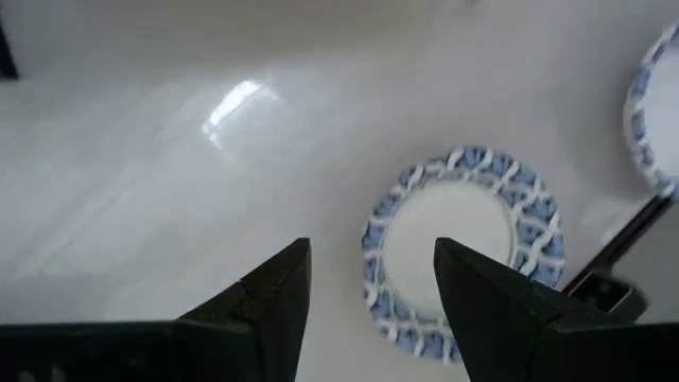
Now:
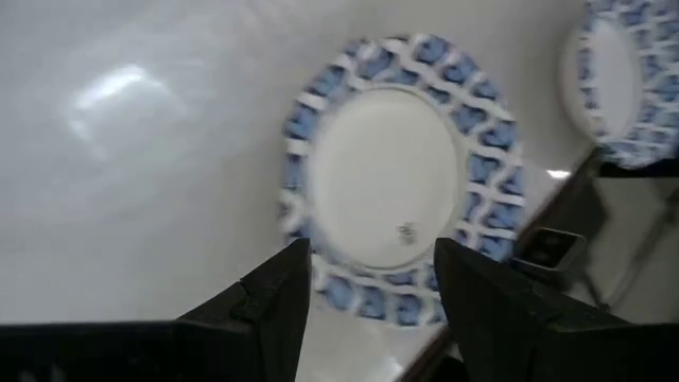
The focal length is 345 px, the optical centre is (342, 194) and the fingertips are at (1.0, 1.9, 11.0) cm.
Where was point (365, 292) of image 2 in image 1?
[426, 338]
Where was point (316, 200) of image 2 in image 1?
[389, 258]
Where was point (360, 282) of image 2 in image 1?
[422, 331]
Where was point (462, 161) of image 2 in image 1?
[512, 229]
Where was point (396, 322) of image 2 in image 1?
[448, 360]
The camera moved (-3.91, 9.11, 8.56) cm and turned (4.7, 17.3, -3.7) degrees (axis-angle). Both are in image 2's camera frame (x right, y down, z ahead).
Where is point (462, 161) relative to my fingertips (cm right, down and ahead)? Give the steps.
Same point in image 1: (512, 229)
Lens distortion: small
Without the rotation = (512, 229) rotated by (-4.7, -17.3, 3.7) degrees = (394, 260)
Disparity in y = 260 − 161 = 99 px
Pixels from centre = 260 − 194 = 66 px
Depth = (focal length × move down − pixels from centre × move ahead) / disparity = (345 × 9.11 − 66 × 8.56) / 99 = (3142.95 − 564.96) / 99 = 2577.99 / 99 = 26.0 cm
Right of the camera = (x − centre x) × depth / focal length = (462 − 342) × 26.0 / 345 = 9.0 cm
Down from the camera = (y − centre y) × depth / focal length = (161 − 194) × 26.0 / 345 = -2.5 cm
From the fingertips = (right, down, depth) − fingertips = (9.0, -2.5, 26.0) − (1.0, 1.9, 11.0) = (8.0, -4.4, 15.0) cm
Between the fingers? no
